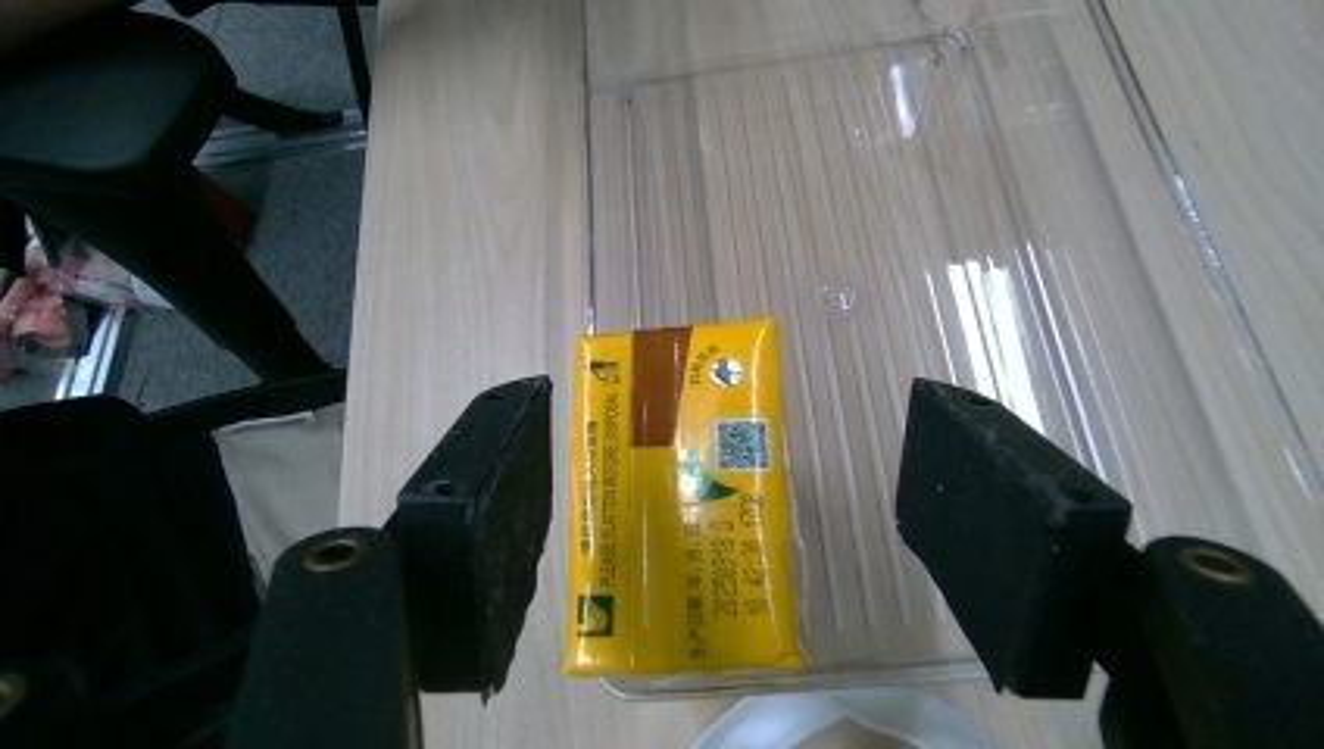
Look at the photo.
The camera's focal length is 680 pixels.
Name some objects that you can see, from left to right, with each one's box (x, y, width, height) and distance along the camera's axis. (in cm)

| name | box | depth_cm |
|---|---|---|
| black chair | [0, 12, 328, 369] | 28.9 |
| black chair | [0, 371, 347, 375] | 30.5 |
| yellow juice carton | [565, 318, 241, 356] | 11.7 |
| clear plastic tray | [587, 0, 681, 696] | 26.8 |

